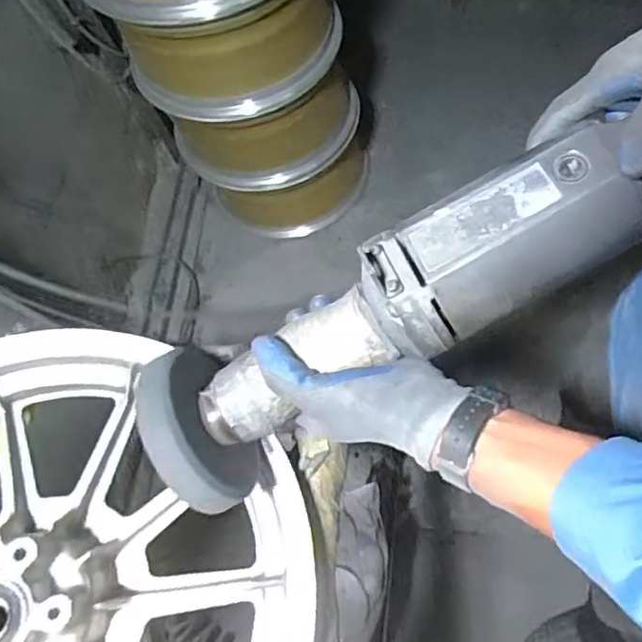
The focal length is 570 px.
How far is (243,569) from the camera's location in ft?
1.78

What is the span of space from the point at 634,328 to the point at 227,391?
381 mm

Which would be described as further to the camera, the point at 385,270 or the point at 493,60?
the point at 493,60

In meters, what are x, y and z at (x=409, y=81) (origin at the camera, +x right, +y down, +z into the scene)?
(0.319, -0.862, 1.929)

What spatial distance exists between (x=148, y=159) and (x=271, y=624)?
1.37 meters

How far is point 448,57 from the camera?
1967 millimetres

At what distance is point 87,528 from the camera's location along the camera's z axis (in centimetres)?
55.6

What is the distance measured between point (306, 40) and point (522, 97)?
51.88 inches

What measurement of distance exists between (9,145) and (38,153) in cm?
8.4

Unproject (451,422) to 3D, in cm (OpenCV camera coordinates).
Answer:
(8.5, 6.2, 36.9)

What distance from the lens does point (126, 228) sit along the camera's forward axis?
156.8cm

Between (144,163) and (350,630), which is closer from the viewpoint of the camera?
(350,630)

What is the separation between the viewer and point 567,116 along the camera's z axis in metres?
0.37

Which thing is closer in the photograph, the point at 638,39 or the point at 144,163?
the point at 638,39

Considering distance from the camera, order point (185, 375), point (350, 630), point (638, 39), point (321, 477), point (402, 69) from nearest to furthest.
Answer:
point (638, 39)
point (185, 375)
point (321, 477)
point (350, 630)
point (402, 69)

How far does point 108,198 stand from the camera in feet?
4.96

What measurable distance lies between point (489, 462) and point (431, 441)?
0.128 feet

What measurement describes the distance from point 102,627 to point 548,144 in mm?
505

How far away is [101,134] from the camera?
1.44 metres

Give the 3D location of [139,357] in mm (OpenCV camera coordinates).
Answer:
(-163, 28, 574)

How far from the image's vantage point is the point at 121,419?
0.58 metres

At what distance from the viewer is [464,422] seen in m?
0.37

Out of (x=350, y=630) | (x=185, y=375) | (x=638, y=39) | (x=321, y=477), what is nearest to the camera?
(x=638, y=39)
